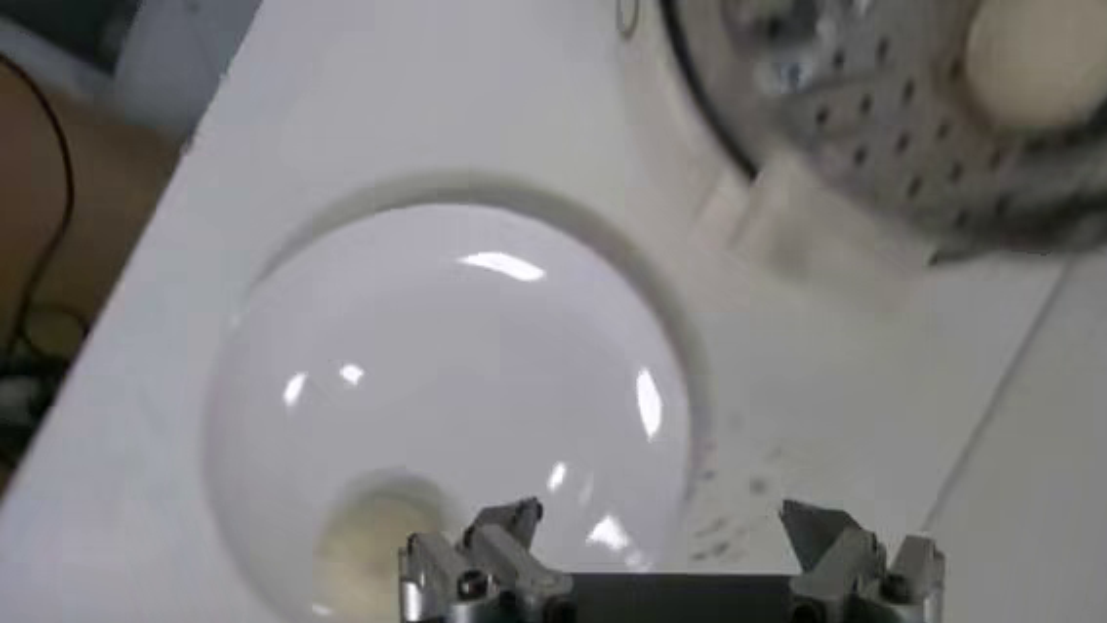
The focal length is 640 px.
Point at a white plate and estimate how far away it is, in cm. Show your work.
Location: (450, 368)
Edges: (214, 506), (662, 333)
Size in pixels = √((662 − 214)² + (506 − 333)²) = 480 px
Real size ≈ 31.4 cm
Depth = focal length × real size ÷ size in pixels = 640 × 31.4 ÷ 480 = 41.9 cm
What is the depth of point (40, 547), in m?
0.407
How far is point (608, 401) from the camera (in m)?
0.455
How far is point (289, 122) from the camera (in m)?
0.401
